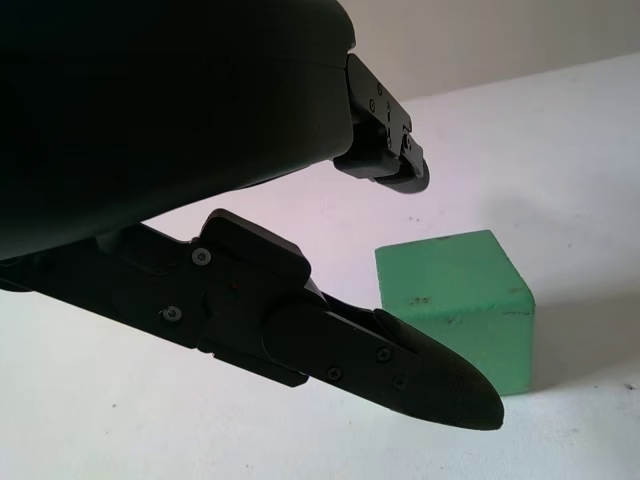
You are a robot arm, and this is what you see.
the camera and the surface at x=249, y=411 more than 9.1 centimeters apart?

yes

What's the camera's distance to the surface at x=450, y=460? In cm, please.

about 14.2 centimeters

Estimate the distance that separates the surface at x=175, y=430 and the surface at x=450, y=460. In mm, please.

about 122 millimeters

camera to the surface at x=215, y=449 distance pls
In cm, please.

about 16.8 centimeters

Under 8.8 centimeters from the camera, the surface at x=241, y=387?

no

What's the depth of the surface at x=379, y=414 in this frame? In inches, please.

about 6.5 inches

